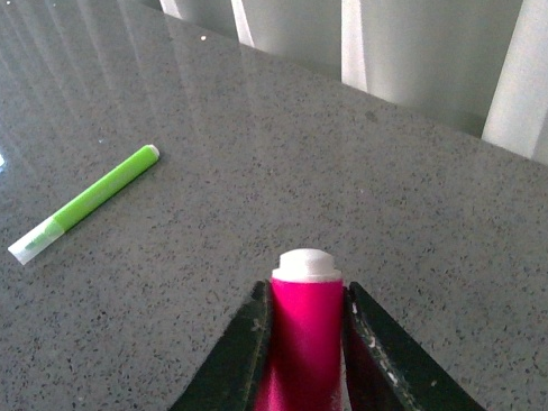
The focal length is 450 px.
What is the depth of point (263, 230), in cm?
30.9
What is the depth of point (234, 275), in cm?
28.7
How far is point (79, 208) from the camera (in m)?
0.335
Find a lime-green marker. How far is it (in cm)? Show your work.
Pixel: (106, 188)
Endpoints: (15, 256), (156, 149)
Apparent size = √((156 - 15)² + (256 - 149)²) = 177 px
True size ≈ 13.2 cm
Depth = focal length × true size / apparent size = 450 × 13.2 / 177 = 33.6 cm
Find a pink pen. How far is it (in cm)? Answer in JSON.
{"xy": [306, 408], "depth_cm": 8.9}
